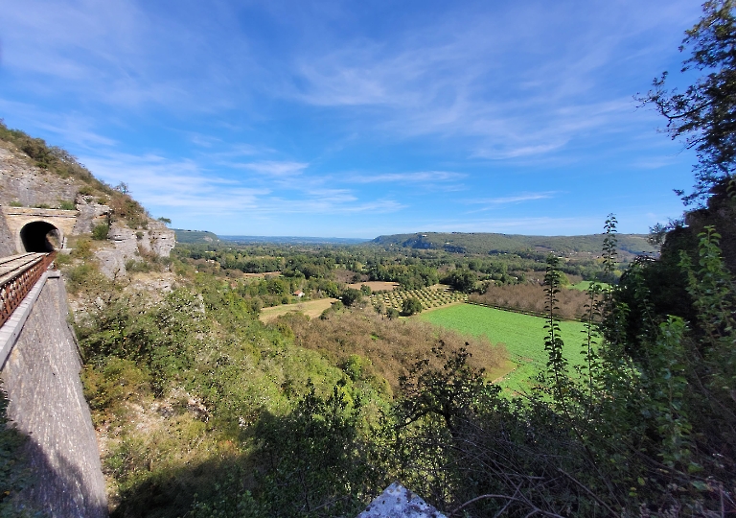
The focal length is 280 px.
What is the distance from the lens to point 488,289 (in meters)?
70.5

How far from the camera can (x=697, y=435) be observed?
241 centimetres

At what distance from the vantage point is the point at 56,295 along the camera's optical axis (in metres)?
8.70

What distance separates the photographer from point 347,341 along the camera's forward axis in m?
31.4

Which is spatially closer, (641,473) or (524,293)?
(641,473)

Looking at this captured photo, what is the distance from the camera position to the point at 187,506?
691 centimetres

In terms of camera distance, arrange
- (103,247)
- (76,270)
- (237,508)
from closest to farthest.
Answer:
(237,508), (76,270), (103,247)

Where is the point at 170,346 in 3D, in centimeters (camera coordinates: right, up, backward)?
(-799, -354, -1134)

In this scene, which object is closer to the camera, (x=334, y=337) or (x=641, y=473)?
(x=641, y=473)

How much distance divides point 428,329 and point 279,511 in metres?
37.3

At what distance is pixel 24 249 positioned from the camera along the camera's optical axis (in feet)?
46.4

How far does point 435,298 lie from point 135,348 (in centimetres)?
6950

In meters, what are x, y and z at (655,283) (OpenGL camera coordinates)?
(7.90, -0.67, -7.71)

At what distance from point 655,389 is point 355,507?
4.16 m

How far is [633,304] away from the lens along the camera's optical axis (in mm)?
8273

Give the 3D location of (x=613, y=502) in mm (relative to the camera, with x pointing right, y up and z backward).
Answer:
(2598, -2568, -2971)

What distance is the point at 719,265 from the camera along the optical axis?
310cm

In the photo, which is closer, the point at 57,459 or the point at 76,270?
the point at 57,459

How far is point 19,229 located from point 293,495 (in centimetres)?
1723

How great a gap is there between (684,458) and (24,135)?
29003 millimetres

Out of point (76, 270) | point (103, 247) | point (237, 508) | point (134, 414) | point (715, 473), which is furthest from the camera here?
point (103, 247)

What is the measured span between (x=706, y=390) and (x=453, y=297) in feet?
242

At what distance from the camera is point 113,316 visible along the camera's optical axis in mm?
10227
